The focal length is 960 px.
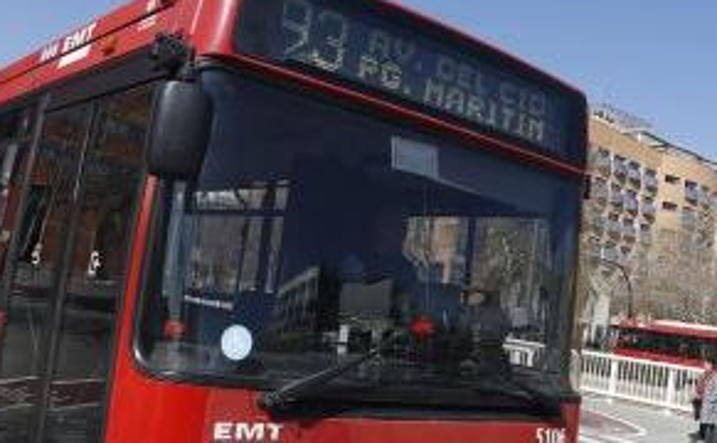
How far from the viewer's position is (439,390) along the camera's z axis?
173 inches

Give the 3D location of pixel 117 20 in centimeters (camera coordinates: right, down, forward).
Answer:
(-126, -104, 493)

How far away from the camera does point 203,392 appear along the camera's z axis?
11.9 feet

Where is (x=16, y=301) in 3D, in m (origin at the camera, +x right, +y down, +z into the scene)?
(-1.88, 0.44, 5.10)

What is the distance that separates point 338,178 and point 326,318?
61 cm

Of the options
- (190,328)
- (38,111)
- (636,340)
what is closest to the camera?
(190,328)

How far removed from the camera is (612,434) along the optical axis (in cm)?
1968

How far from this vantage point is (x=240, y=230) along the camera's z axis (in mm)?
3775

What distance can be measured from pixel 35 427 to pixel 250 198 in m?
1.68

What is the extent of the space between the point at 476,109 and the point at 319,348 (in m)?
1.59

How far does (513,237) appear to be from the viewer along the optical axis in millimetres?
4967

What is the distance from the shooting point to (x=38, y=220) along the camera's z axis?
510cm

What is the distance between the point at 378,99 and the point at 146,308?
56.8 inches

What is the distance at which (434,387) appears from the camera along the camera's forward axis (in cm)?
437

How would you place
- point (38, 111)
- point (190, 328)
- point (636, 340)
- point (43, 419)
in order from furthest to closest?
point (636, 340)
point (38, 111)
point (43, 419)
point (190, 328)

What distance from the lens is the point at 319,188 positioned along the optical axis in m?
4.09

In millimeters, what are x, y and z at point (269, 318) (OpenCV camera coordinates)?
(-363, 394, 3869)

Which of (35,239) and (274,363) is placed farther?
(35,239)

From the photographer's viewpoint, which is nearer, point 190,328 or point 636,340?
point 190,328

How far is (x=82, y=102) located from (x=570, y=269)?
2.72 meters

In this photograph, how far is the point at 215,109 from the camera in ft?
12.6

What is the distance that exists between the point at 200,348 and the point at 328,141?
1072 mm
